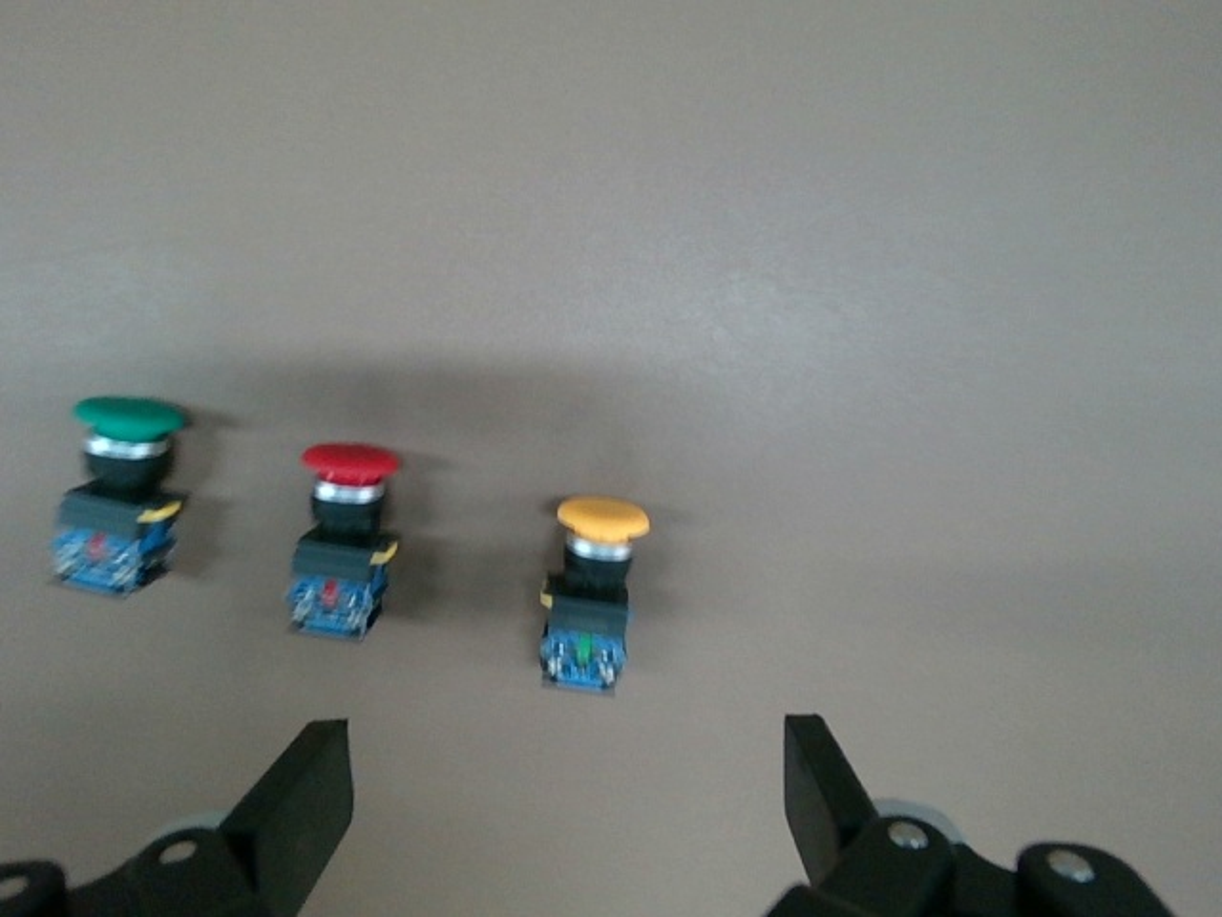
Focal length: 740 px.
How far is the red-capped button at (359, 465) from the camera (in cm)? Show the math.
Physical size ~ 3.7 cm
Edges: (306, 465), (398, 465)
Apparent size = 398 - 306 = 92 px
Distance = focal length * physical size / apparent size = 740 * 3.7 / 92 = 29.8 cm
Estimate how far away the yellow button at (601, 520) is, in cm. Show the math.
Physical size ~ 3.7 cm
Edges: (560, 520), (648, 520)
Apparent size = 648 - 560 = 88 px
Distance = focal length * physical size / apparent size = 740 * 3.7 / 88 = 31.1 cm
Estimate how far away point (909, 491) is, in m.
0.337
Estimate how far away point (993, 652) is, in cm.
34.9
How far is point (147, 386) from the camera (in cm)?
32.3
